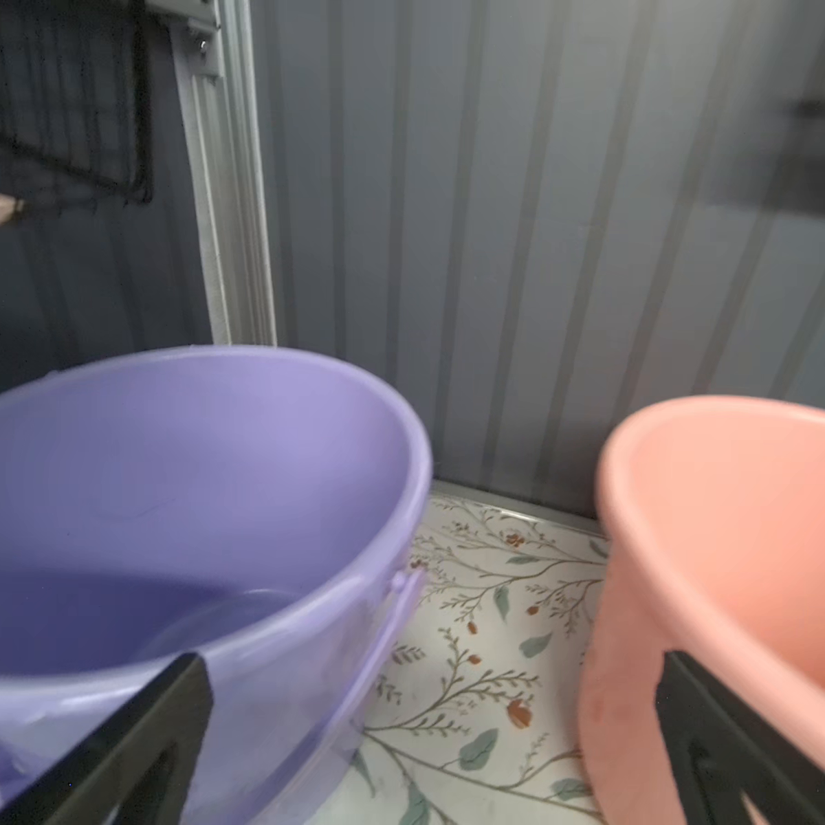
From the fingertips, the distance to the purple bucket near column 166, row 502 comes to 25.9 centimeters.
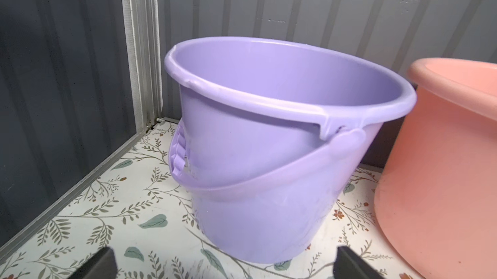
From the fingertips, the distance to the purple bucket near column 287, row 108 comes to 7.5 centimeters.
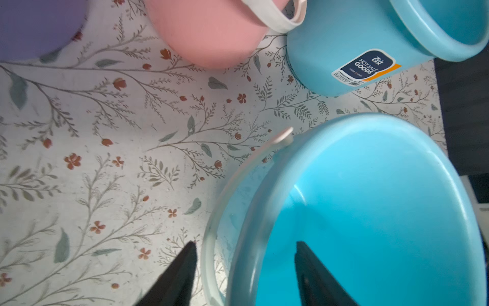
From the fingertips, the distance to the light blue plastic bucket near column 408, row 32 comes to 24.3 centimeters.
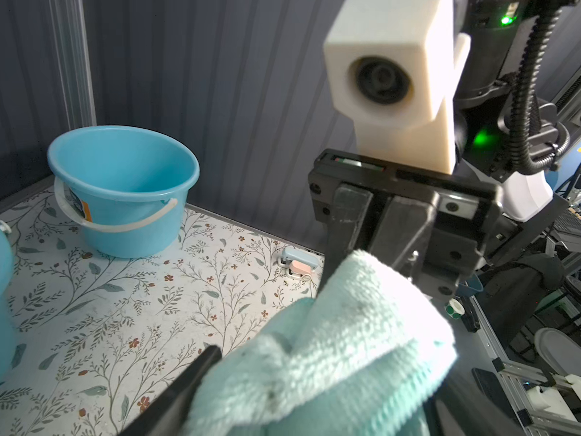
From the fingertips, the distance to the cloth near column 358, row 339 comes to 3.8 centimeters.
